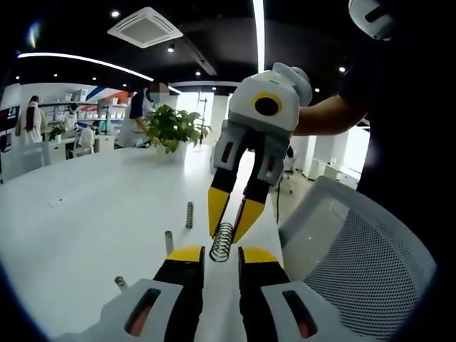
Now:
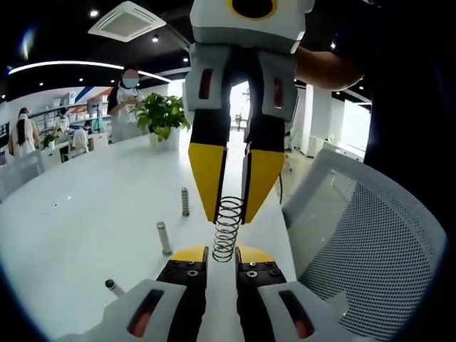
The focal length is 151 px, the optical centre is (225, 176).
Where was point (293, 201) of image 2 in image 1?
[290, 222]
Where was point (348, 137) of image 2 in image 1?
[350, 162]
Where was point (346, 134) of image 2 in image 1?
[349, 158]
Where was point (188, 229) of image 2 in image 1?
[190, 240]
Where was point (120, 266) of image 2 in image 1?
[123, 266]
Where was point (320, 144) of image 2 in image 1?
[322, 168]
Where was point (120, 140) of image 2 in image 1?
[127, 146]
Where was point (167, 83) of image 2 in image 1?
[178, 94]
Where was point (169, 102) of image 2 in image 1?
[180, 116]
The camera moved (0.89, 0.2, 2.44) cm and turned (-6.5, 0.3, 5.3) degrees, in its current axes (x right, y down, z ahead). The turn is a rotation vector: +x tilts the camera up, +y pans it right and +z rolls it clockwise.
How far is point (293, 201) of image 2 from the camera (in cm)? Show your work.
In image 1: (290, 222)
Lens distortion: too large to triangulate
Estimated depth ~ 30.7 cm
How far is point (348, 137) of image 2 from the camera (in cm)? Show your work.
In image 1: (350, 162)
Lens distortion: too large to triangulate
Estimated depth ~ 334.7 cm
